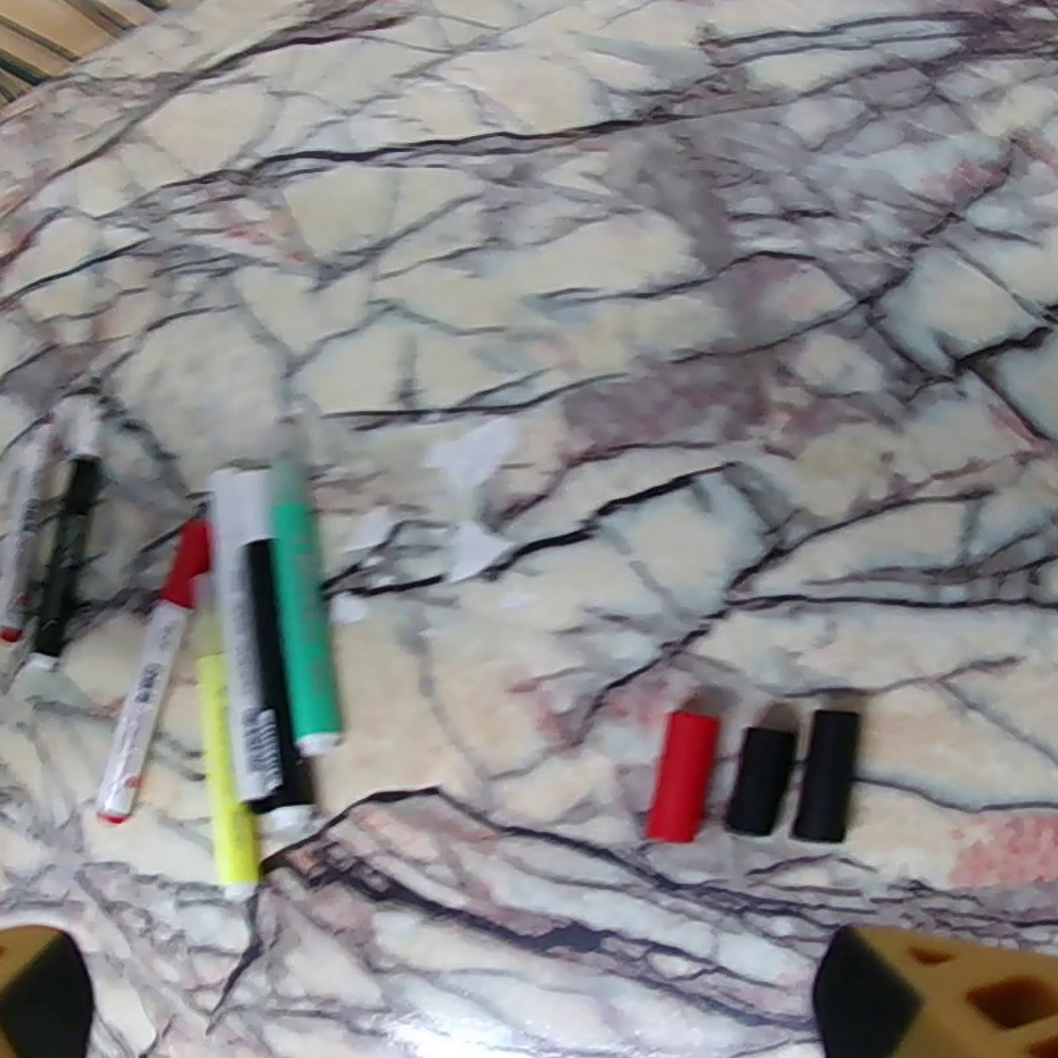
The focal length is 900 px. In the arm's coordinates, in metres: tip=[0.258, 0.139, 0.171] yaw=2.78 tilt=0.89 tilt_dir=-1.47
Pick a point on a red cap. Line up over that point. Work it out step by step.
Red cap: at (688, 745)
Spot straight below the gripper: (759, 811)
Offset right in the picture ≈ -0.020 m
Offset up in the picture ≈ 0.020 m
Picture right, in the arm's axes = (cos(yaw), sin(yaw)) = (cos(2.78), sin(2.78)) = (-0.935, 0.354)
Picture up, in the arm's axes = (-sin(yaw), cos(yaw)) = (-0.354, -0.935)
Move = offset right × picture right + offset up × picture up = -0.020 × (-0.935, 0.354) + 0.020 × (-0.354, -0.935) = (0.012, -0.026) m
Goal = tip + move = (0.258, 0.139) + (0.012, -0.026) = (0.270, 0.113) m
Distance to move = √(0.012² + (-0.026)²) = 0.029 m
Lined up to begin with (within 0.02 m)? 0.029 ≥ 0.02, so no
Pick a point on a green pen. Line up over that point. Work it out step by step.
Green pen: at (307, 642)
Spot straight below the gripper: (759, 811)
Offset right in the picture ≈ -0.162 m
Offset up in the picture ≈ 0.061 m
Picture right, in the arm's axes = (cos(yaw), sin(yaw)) = (cos(2.78), sin(2.78)) = (-0.935, 0.354)
Picture up, in the arm's axes = (-sin(yaw), cos(yaw)) = (-0.354, -0.935)
Move = offset right × picture right + offset up × picture up = -0.162 × (-0.935, 0.354) + 0.061 × (-0.354, -0.935) = (0.130, -0.114) m
Goal = tip + move = (0.258, 0.139) + (0.130, -0.114) = (0.388, 0.025) m
Distance to move = √(0.130² + (-0.114)²) = 0.173 m
Lined up to begin with (within 0.02 m)? 0.173 ≥ 0.02, so no
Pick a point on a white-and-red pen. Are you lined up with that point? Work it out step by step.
White-and-red pen: at (136, 722)
Spot straight below the gripper: (759, 811)
Offset right in the picture ≈ -0.255 m
Offset up in the picture ≈ 0.029 m
Picture right, in the arm's axes = (cos(yaw), sin(yaw)) = (cos(2.78), sin(2.78)) = (-0.935, 0.354)
Picture up, in the arm's axes = (-sin(yaw), cos(yaw)) = (-0.354, -0.935)
Move = offset right × picture right + offset up × picture up = -0.255 × (-0.935, 0.354) + 0.029 × (-0.354, -0.935) = (0.228, -0.117) m
Goal = tip + move = (0.258, 0.139) + (0.228, -0.117) = (0.486, 0.022) m
Distance to move = √(0.228² + (-0.117)²) = 0.256 m
Lined up (within 0.02 m)? 0.256 ≥ 0.02, so no
